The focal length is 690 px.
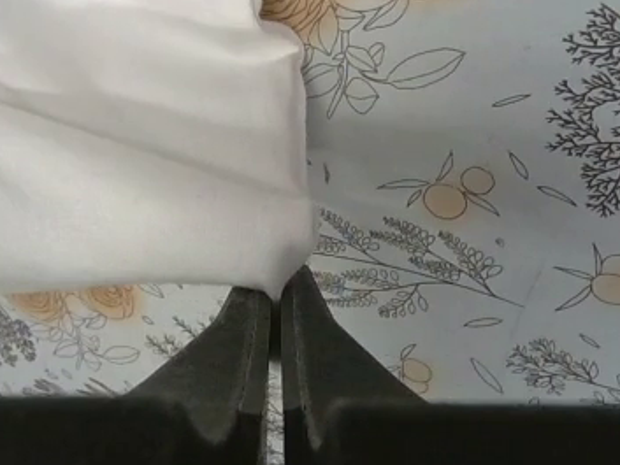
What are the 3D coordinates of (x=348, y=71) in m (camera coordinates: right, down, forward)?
(0.010, -0.042, 0.179)

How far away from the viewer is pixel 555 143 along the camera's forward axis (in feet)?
0.547

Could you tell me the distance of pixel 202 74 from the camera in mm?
189

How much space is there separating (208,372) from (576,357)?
0.446 feet

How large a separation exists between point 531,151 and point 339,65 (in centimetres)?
5.3

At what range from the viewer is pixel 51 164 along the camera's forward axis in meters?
0.223

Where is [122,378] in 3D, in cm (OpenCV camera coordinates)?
(-7.7, 5.9, 28.1)

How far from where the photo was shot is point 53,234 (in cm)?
23.6

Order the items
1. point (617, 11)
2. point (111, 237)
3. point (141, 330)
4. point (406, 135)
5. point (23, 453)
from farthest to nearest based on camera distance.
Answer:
point (141, 330) → point (111, 237) → point (406, 135) → point (617, 11) → point (23, 453)

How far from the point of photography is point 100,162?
0.215 meters

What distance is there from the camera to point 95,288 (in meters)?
0.262

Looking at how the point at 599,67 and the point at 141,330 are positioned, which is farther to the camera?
the point at 141,330

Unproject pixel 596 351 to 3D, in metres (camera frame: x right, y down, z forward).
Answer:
(0.076, 0.032, 0.189)

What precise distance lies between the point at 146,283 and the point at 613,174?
0.146m

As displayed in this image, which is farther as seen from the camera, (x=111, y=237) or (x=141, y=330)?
(x=141, y=330)

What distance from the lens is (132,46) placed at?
0.194 metres

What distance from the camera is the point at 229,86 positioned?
18.7 cm

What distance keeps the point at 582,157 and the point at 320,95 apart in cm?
6.8

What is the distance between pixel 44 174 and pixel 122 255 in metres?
0.039

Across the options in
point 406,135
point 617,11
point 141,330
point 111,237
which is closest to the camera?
point 617,11

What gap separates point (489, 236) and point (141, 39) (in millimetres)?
111

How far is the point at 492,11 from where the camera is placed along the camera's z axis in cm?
15.8

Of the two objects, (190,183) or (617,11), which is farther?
(190,183)
